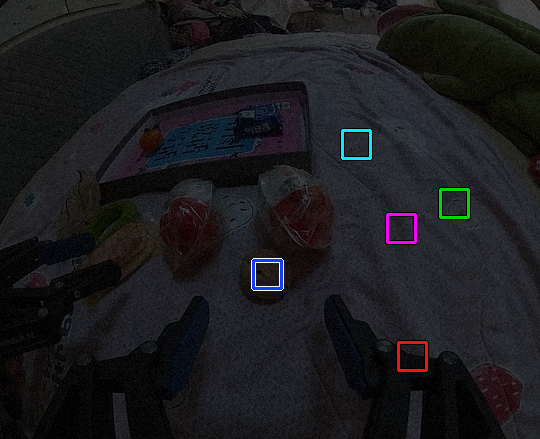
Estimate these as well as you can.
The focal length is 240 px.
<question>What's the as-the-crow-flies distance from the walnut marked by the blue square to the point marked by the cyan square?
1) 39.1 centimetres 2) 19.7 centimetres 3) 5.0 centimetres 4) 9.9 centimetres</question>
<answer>2) 19.7 centimetres</answer>
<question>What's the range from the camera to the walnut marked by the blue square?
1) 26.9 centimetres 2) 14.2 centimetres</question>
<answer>2) 14.2 centimetres</answer>
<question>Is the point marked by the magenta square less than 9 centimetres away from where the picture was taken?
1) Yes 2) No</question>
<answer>2) No</answer>
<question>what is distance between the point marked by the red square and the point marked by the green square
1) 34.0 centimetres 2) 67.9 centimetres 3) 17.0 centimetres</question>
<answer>3) 17.0 centimetres</answer>
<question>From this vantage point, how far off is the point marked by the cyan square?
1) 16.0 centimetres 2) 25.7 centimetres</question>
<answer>2) 25.7 centimetres</answer>
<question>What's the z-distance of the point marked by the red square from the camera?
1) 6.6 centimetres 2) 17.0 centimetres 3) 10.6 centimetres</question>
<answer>1) 6.6 centimetres</answer>
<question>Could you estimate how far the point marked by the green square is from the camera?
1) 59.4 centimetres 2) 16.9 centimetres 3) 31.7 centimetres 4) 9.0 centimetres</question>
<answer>2) 16.9 centimetres</answer>
